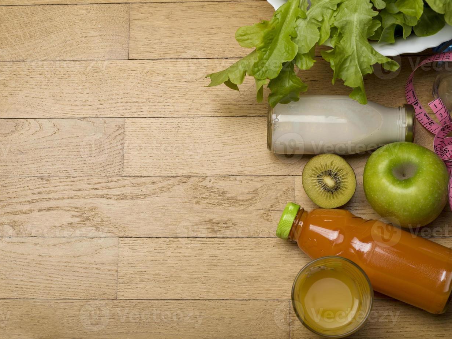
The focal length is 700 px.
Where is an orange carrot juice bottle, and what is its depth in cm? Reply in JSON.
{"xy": [378, 253], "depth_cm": 65.1}
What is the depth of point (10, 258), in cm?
70.9
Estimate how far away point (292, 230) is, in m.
0.665
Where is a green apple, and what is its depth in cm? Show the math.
Position in the image: (406, 183)
Edge pixels: (371, 155), (439, 212)
Size in pixels = sqrt((439 - 371)^2 + (212 - 155)^2) = 89 px
Actual size: about 8.3 cm
Depth = focal length * actual size / size in pixels = 700 * 8.3 / 89 = 65.3 cm
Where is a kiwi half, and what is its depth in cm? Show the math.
Position in the image: (329, 180)
Edge pixels: (311, 159), (346, 202)
Size in pixels = sqrt((346 - 311)^2 + (202 - 159)^2) = 55 px
Actual size: about 5.5 cm
Depth = focal length * actual size / size in pixels = 700 * 5.5 / 55 = 70.0 cm
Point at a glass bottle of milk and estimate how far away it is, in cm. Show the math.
Position in the image: (336, 126)
Edge pixels: (267, 128), (413, 123)
Size in pixels = sqrt((413 - 267)^2 + (128 - 123)^2) = 146 px
Actual size: about 14.2 cm
Depth = focal length * actual size / size in pixels = 700 * 14.2 / 146 = 68.1 cm
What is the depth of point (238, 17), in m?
0.727
